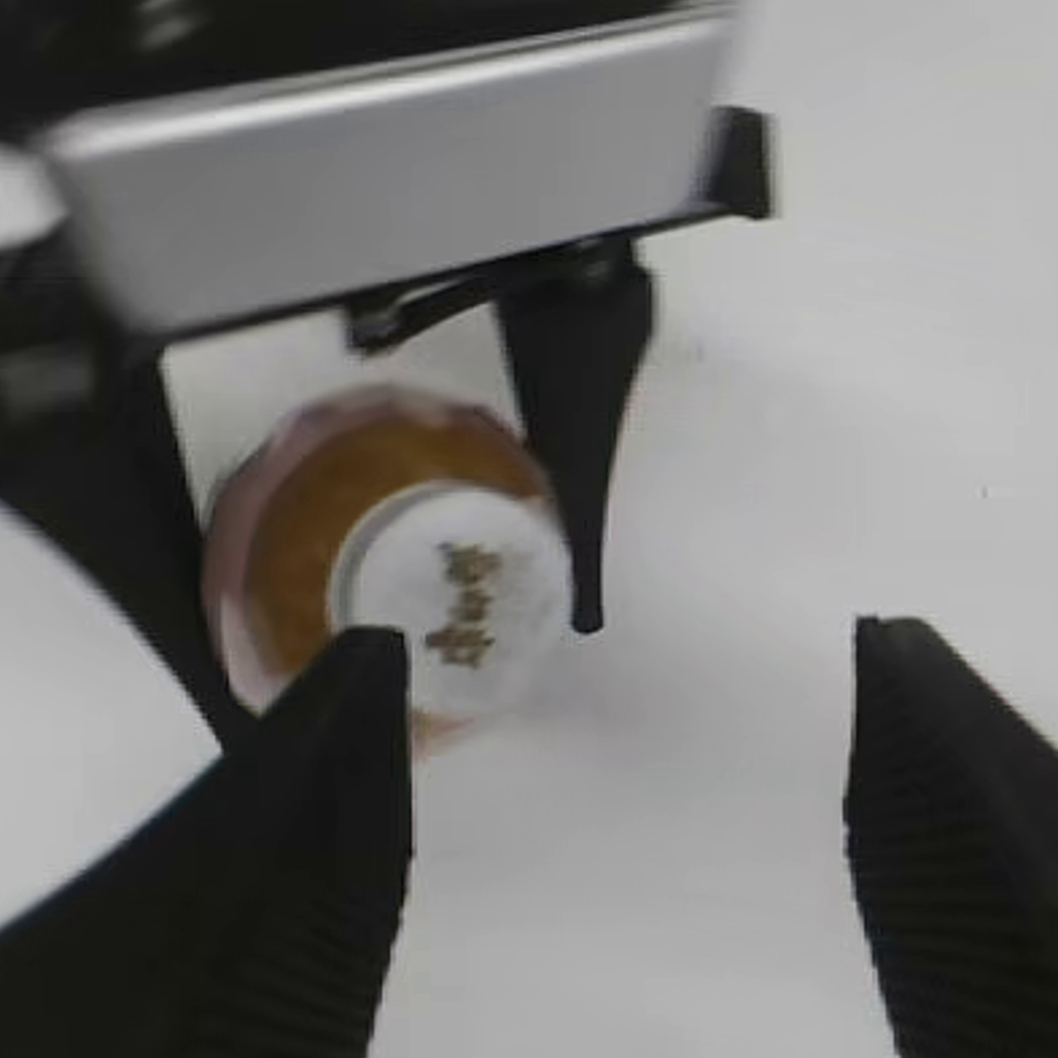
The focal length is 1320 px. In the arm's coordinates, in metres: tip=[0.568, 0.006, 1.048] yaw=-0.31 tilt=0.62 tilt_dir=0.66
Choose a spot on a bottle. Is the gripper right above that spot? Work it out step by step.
Bottle: pixel (310, 529)
Going straight down, the gripper lands at: (458, 670)
Gap right in the image ~ -0.012 m
Gap up in the image ~ 0.020 m
Image right, in the arm's axes = (cos(yaw), sin(yaw)) = (cos(-0.31), sin(-0.31)) = (0.952, -0.305)
Image up, in the arm's axes = (-sin(yaw), cos(yaw)) = (0.305, 0.952)
Move = gap right * image right + gap up * image up = -0.012 * (0.952, -0.305) + 0.020 * (0.305, 0.952) = (-0.005, 0.023) m
Goal = tip + move = (0.568, 0.006) + (-0.005, 0.023) = (0.563, 0.029) m
Length of the move = sqrt((-0.005)**2 + 0.023**2) = 0.024 m
Lined up (within 0.02 m)? 0.024 >= 0.02, so no
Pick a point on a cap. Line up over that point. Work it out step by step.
Cap: pixel (461, 604)
Going straight down, the gripper lands at: (458, 670)
Gap right in the image ~ 0.000 m
Gap up in the image ~ 0.009 m
Image right, in the arm's axes = (cos(yaw), sin(yaw)) = (cos(-0.31), sin(-0.31)) = (0.952, -0.305)
Image up, in the arm's axes = (-sin(yaw), cos(yaw)) = (0.305, 0.952)
Move = gap right * image right + gap up * image up = 0.000 * (0.952, -0.305) + 0.009 * (0.305, 0.952) = (0.003, 0.009) m
Goal = tip + move = (0.568, 0.006) + (0.003, 0.009) = (0.571, 0.015) m
Length of the move = sqrt(0.003**2 + 0.009**2) = 0.009 m
Lined up before moving (within 0.02 m)? 0.009 < 0.02, so yes
